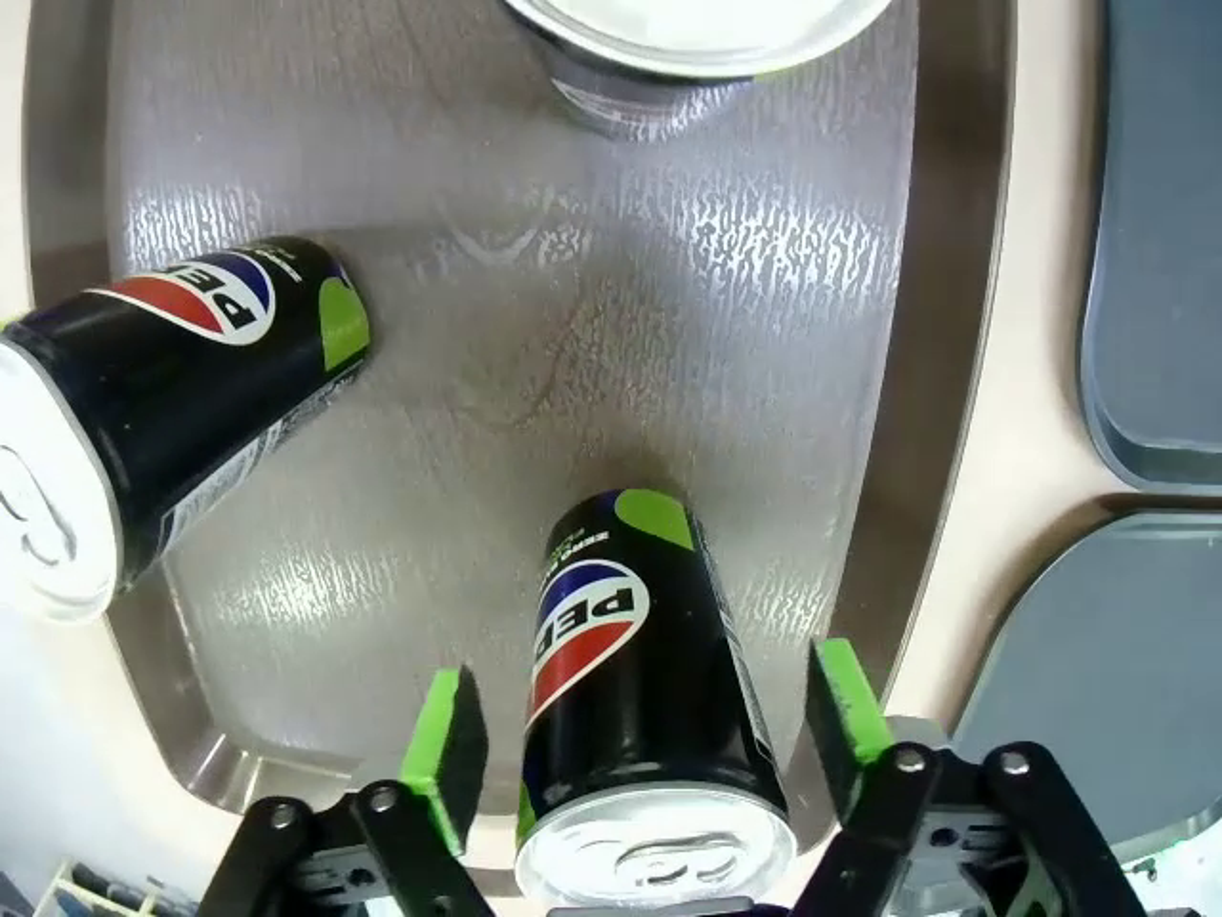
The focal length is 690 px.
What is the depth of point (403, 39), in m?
0.156
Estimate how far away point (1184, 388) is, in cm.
19.5
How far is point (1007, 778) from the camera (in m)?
0.088
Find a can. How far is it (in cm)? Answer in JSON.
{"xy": [652, 807], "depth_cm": 10.6}
